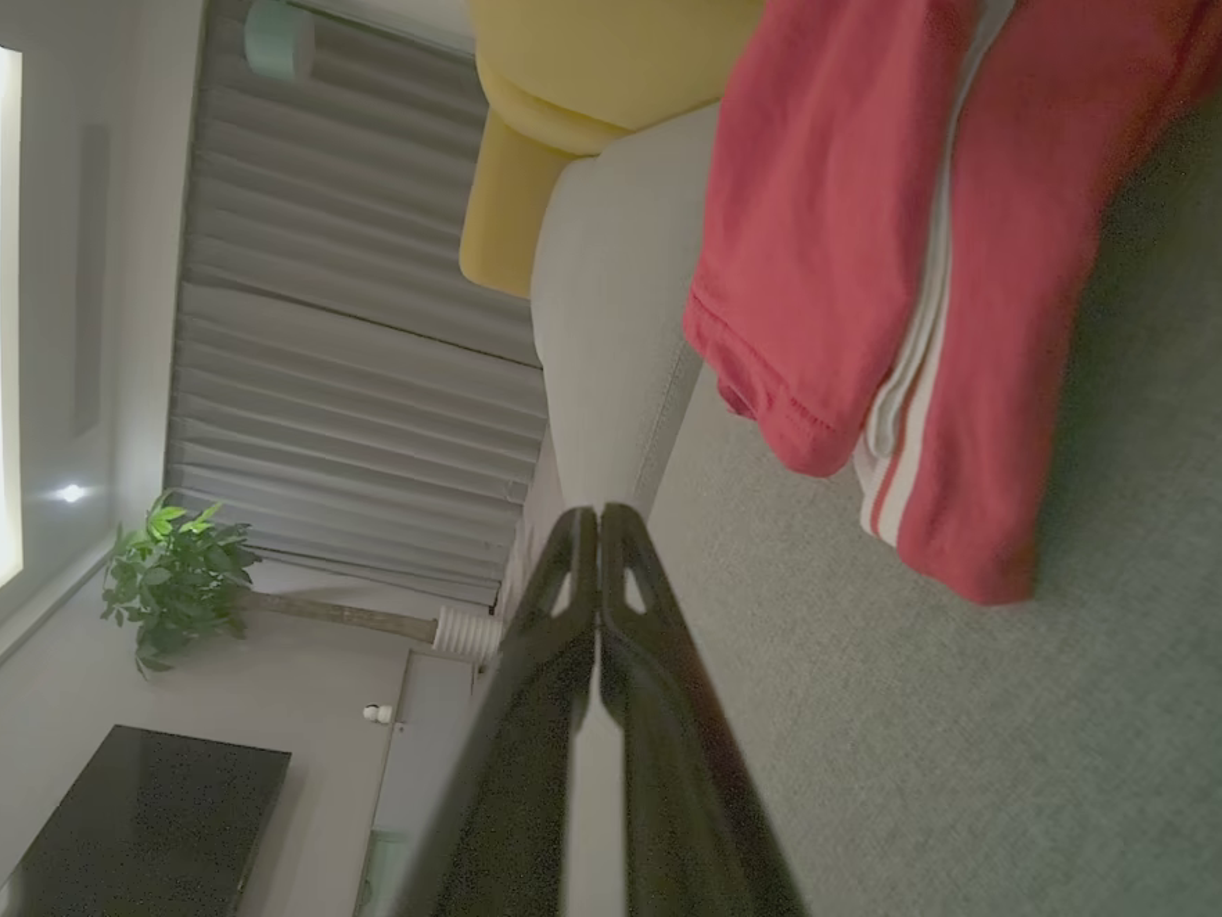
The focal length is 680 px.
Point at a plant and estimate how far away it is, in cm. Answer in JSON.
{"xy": [182, 558], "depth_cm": 329.4}
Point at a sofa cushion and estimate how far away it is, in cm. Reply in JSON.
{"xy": [631, 360], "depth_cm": 71.3}
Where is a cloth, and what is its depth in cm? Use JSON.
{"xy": [945, 115], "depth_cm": 14.6}
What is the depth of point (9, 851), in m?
2.288
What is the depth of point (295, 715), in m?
3.215
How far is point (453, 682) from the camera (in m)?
3.234
